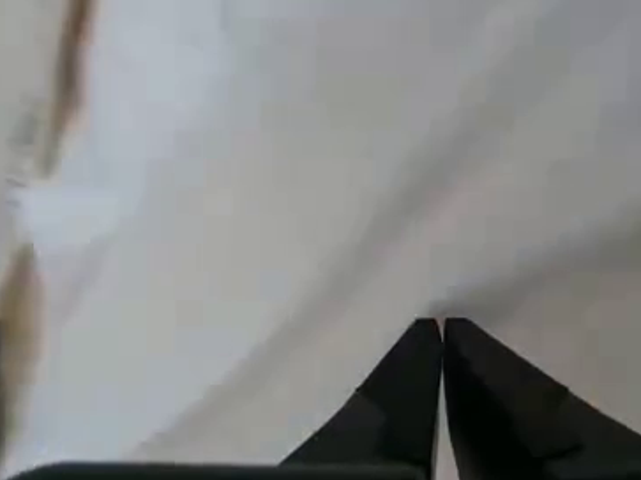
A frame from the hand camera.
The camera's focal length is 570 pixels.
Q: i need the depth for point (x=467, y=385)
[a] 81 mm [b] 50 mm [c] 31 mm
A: [a]
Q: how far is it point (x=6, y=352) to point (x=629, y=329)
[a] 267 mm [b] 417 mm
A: [b]
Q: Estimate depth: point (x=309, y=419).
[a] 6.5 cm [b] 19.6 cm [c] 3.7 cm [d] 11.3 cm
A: [b]
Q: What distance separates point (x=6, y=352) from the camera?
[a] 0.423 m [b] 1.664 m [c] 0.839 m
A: [a]
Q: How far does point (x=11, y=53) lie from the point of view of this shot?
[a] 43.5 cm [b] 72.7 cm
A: [a]
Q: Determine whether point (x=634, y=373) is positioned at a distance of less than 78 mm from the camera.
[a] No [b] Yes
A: [a]
